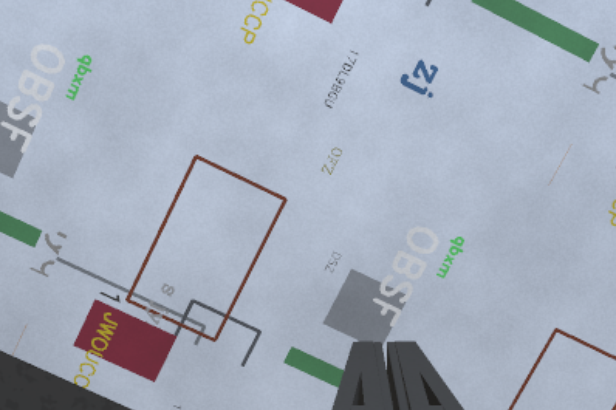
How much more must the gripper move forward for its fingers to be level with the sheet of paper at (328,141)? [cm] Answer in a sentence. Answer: Along the tool axis, the sheet of paper at (328,141) sits beyond the tool tip by 8.1 cm.
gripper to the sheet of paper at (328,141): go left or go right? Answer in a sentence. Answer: Relative to the gripper, the sheet of paper at (328,141) is on the left.
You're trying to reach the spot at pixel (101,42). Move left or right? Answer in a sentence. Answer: For alignment with the spot at pixel (101,42), the direction of travel is left.
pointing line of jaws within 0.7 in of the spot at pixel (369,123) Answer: No.
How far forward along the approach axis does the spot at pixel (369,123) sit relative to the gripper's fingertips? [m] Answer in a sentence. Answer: Along where the gripper points, the separation between its tips and the spot at pixel (369,123) is 0.082 m.
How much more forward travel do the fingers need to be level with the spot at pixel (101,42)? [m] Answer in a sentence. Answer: In the pointing direction, the distance still to close between the jaws and the spot at pixel (101,42) is 0.079 m.
